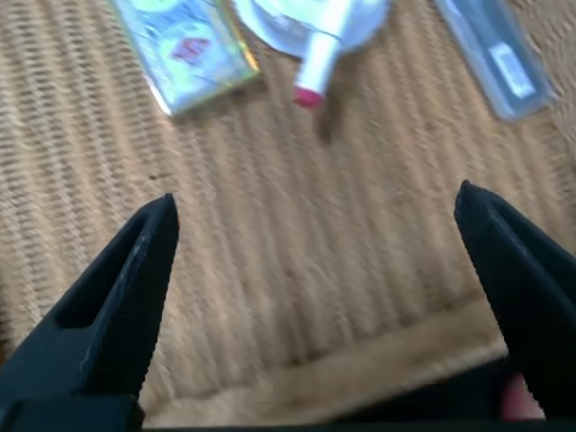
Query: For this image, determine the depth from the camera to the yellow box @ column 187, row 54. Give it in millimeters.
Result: 226 millimetres
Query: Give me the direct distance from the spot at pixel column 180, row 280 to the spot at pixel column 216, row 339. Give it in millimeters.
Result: 42 millimetres
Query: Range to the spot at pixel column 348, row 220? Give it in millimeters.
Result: 248 millimetres
